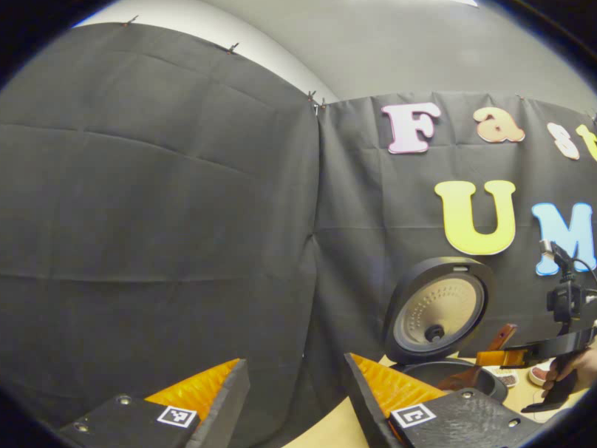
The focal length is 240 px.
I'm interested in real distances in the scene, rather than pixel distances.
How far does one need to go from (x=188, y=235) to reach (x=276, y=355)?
2.090ft

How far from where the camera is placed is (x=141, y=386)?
1.333ft

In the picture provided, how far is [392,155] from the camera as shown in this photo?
0.893 meters

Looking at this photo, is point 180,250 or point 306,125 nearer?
point 180,250

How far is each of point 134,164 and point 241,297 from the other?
58.7cm

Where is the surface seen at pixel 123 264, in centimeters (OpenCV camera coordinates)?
(-44.9, 10.8, 47.5)

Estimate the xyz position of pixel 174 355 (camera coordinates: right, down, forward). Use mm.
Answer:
(-372, 439, 527)

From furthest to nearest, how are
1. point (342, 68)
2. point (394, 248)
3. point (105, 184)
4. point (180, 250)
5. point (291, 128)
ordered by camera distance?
point (342, 68) > point (291, 128) > point (394, 248) > point (180, 250) > point (105, 184)

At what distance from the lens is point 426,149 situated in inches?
32.33

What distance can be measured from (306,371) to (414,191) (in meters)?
1.012

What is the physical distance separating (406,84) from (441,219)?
7.393 ft

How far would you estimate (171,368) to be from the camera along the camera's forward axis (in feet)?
1.651

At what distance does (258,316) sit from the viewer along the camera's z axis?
2.580ft

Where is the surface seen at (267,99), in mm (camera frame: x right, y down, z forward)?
(-140, -645, 926)

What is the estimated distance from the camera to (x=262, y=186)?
87.4cm

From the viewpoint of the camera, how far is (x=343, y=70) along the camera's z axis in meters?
2.093

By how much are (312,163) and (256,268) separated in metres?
0.606

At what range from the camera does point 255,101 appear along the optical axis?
34.39 inches

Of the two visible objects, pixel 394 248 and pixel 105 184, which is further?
pixel 394 248

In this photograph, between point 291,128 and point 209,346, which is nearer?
point 209,346

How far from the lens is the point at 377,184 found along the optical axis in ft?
2.959

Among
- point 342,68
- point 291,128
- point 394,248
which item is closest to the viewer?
point 394,248

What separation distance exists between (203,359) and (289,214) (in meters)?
0.701
